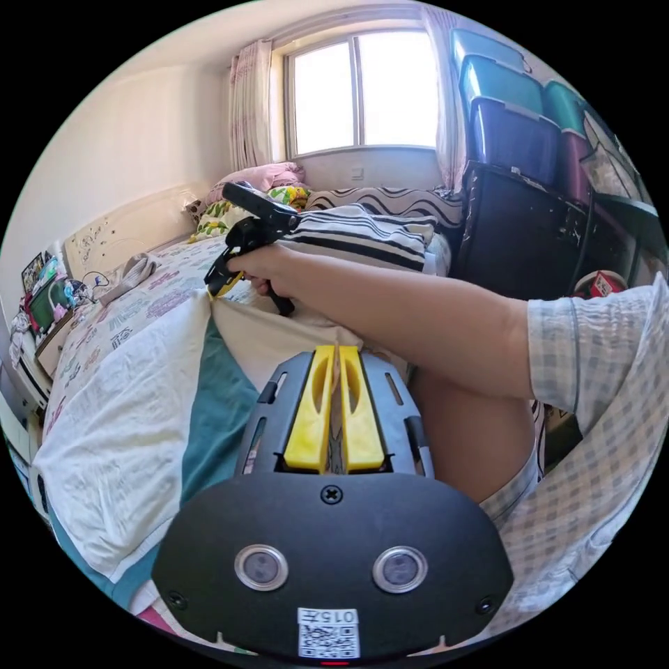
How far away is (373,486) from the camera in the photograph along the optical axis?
0.05 metres

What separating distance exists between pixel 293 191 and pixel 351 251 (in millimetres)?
1459

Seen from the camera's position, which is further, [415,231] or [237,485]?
[415,231]

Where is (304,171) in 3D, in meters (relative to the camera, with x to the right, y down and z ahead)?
(-0.319, -1.624, 1.437)

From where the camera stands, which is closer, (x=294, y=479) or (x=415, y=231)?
(x=294, y=479)

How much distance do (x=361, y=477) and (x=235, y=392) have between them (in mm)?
166

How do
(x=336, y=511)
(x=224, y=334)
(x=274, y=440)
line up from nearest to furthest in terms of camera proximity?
(x=336, y=511)
(x=274, y=440)
(x=224, y=334)

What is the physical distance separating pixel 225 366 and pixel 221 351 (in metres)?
0.03

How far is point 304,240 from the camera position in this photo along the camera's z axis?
0.985 ft

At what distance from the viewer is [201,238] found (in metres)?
1.22

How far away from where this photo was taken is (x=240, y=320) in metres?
0.28

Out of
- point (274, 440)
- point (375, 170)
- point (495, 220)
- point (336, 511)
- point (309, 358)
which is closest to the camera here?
point (336, 511)

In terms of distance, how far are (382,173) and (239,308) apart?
166.6 cm

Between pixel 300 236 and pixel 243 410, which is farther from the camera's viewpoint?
pixel 300 236

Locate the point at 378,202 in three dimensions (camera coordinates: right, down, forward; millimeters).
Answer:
(269, -908, 1083)

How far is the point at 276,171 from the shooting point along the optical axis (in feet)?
4.07

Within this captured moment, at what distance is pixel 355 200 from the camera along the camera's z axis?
1.15 meters

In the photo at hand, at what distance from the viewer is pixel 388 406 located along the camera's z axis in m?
0.08

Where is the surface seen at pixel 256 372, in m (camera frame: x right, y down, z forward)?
(-0.089, 0.035, 0.201)

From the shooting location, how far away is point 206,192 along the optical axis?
1.63 m

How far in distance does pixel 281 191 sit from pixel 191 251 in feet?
2.64

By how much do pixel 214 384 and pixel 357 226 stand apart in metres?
0.31

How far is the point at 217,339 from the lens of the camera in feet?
0.81
